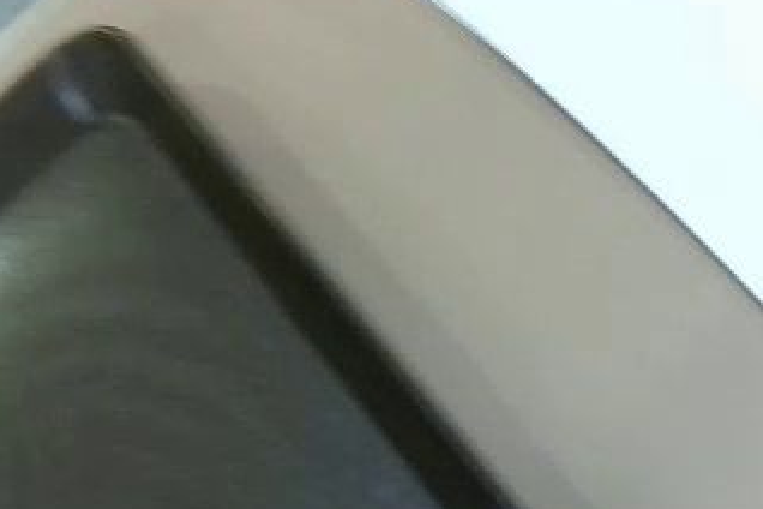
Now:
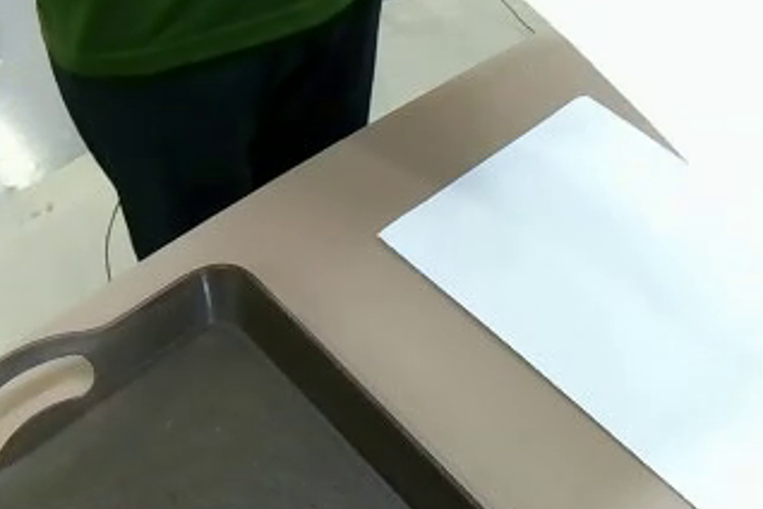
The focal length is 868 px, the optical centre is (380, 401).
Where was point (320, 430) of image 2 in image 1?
[239, 287]
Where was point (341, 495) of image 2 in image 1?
[265, 401]
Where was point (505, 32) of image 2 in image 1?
out of view
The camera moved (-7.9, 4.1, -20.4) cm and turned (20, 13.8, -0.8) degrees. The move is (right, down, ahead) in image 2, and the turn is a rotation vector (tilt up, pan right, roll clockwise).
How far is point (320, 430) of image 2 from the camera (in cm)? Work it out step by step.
Same point in image 1: (239, 287)
Lens distortion: small
Corrected for the turn = (239, 287) rotated by (-20, -13.8, 0.8) degrees = (4, 594)
Disparity in x = 4 - 320 = -316 px
Pixels from centre = 4 - 380 = -376 px
Depth = (focal length * move right - pixels from centre * move ahead) / disparity = (868 * (-7.9) - (-376) * (-20.4)) / (-316) = (-6857.2 - 7670.4) / (-316) = -14527.6 / (-316) = 46.0 cm
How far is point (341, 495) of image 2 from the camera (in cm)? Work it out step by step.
Same point in image 1: (265, 401)
Lens distortion: small
Corrected for the turn = (265, 401) rotated by (-20, -13.8, 0.8) degrees = (21, 726)
Disparity in x = 21 - 341 = -320 px
Pixels from centre = 21 - 380 = -359 px
Depth = (focal length * move right - pixels from centre * move ahead) / disparity = (868 * (-7.9) - (-359) * (-20.4)) / (-320) = (-6857.2 - 7323.6) / (-320) = -14180.8 / (-320) = 44.3 cm
